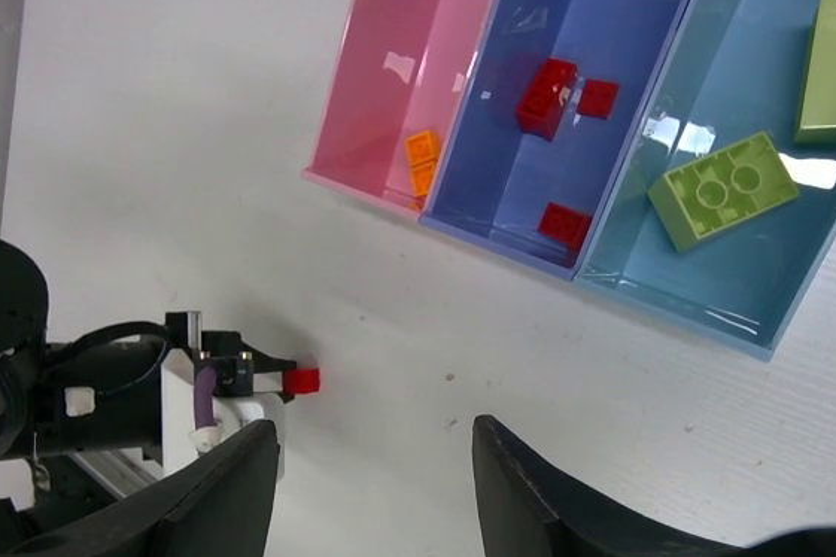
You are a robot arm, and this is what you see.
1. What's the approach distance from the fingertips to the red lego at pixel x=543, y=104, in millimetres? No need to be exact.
196
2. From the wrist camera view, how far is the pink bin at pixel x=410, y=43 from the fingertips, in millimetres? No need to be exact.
255
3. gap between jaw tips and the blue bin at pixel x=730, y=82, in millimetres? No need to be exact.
232
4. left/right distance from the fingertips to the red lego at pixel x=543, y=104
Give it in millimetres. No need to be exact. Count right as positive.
79
